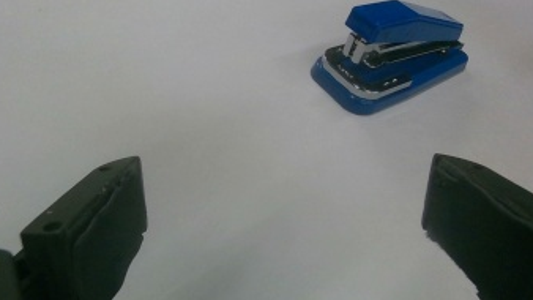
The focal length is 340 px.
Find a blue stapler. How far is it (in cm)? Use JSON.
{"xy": [399, 52], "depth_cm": 23.7}
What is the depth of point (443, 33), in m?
0.24
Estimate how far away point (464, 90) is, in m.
0.26
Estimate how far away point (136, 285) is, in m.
0.14
